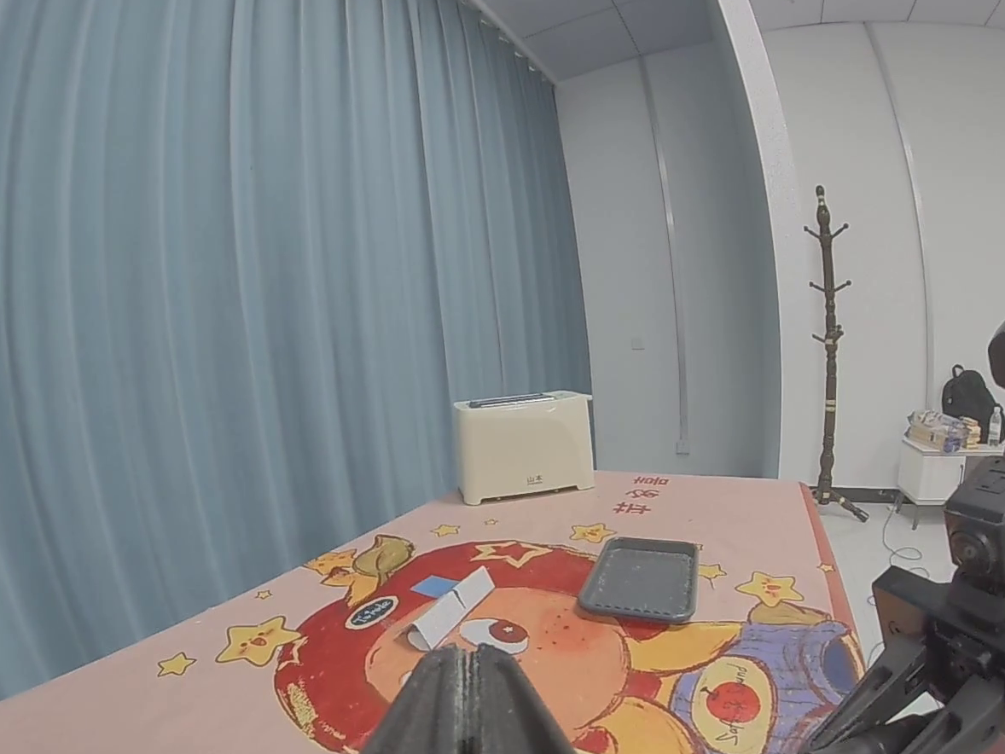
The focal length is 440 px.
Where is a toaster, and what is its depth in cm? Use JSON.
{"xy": [519, 444], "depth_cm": 70.1}
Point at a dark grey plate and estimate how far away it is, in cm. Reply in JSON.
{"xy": [644, 577], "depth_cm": 42.3}
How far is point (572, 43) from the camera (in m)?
2.116
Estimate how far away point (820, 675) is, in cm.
23.8
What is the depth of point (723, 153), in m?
2.088
